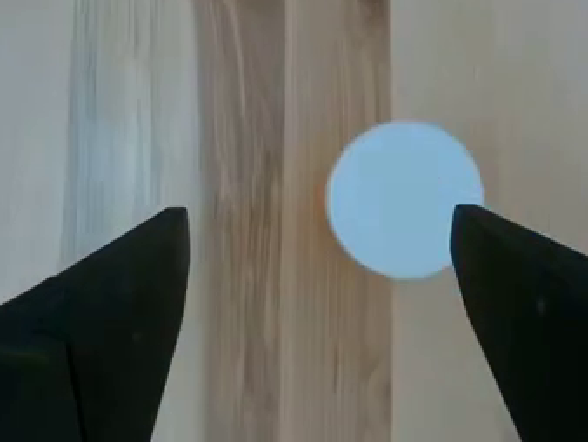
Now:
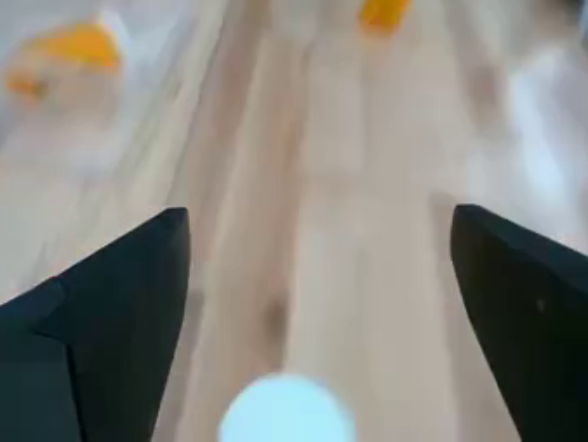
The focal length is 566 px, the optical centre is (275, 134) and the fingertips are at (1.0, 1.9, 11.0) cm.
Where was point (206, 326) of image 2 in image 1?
[291, 23]
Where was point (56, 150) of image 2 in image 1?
out of view
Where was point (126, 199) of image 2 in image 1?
out of view
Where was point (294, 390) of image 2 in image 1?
[411, 134]
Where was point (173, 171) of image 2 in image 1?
out of view
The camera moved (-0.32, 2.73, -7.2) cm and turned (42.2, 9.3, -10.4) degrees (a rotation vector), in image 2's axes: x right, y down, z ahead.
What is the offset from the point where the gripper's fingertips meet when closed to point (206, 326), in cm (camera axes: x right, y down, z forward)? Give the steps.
Match in image 1: (291, 23)
Lens distortion: small
With the camera's turn undone = (291, 23) rotated by (-42.2, -9.3, 10.4) degrees = (169, 471)
Disparity in y = 471 - 326 = 145 px
Pixels from centre = 471 - 134 = 337 px
Depth = (focal length * move down - pixels from centre * move ahead) / disparity = (566 * 2.73 - 337 * (-7.2)) / 145 = (1545.18 - (-2426.4)) / 145 = 3971.58 / 145 = 27.4 cm
Right of the camera = (x - centre x) * depth / focal length = (206 - 275) * 27.4 / 566 = -3.3 cm
Down from the camera = (y - centre y) * depth / focal length = (326 - 134) * 27.4 / 566 = 9.3 cm
Offset = (right, down, depth) - fingertips = (-3.3, 9.3, 27.4) - (1.0, 1.9, 11.0) = (-4.3, 7.4, 16.4) cm
Is that point where the fingertips would close? no
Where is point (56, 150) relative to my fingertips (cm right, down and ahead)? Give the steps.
Match in image 1: out of view, so can't triangulate
Depth by eye: about 33.4 cm
Right of the camera = (x - centre x) * depth / focal length = (56 - 275) * 33.4 / 566 = -12.9 cm
Down from the camera = (y - centre y) * depth / focal length = (150 - 134) * 33.4 / 566 = 0.9 cm
Offset = (right, down, depth) - fingertips = (-12.9, 0.9, 33.4) - (1.0, 1.9, 11.0) = (-13.9, -1.0, 22.4) cm
Is that point where the fingertips would close? no
